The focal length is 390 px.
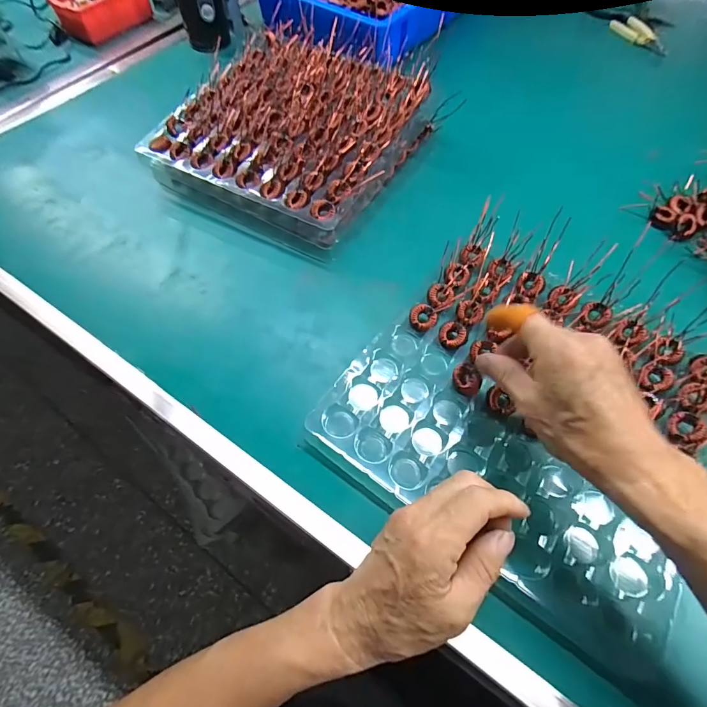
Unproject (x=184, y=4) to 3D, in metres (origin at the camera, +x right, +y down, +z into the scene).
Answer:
(-0.276, -0.570, 0.642)

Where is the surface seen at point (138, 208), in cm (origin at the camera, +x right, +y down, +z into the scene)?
(-26.9, -18.1, 49.3)

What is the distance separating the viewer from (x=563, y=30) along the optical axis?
2.320 ft

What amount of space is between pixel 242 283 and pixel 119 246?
0.157 metres

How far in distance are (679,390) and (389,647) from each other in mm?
323

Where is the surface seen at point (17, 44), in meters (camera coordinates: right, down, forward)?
(-0.579, -0.533, 0.679)

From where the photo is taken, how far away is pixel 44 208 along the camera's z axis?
485mm

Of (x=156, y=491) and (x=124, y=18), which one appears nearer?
(x=124, y=18)

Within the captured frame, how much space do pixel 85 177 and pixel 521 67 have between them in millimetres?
705

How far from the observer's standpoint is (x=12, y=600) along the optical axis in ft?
2.850

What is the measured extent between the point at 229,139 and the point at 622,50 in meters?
0.691

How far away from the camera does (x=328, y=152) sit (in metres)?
0.455

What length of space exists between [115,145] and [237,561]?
0.852 metres

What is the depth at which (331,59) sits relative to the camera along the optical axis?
1.721 feet

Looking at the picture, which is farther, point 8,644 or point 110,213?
point 8,644

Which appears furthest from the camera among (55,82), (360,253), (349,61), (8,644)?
(8,644)

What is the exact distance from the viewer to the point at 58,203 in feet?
1.625

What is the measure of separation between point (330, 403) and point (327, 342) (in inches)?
3.03

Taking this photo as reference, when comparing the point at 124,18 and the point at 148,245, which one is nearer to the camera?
the point at 148,245

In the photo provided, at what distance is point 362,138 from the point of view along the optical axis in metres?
0.465

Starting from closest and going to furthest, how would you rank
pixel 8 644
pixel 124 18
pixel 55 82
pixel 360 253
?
pixel 360 253
pixel 55 82
pixel 124 18
pixel 8 644

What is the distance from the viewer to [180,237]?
18.35 inches

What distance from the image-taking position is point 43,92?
2.128ft
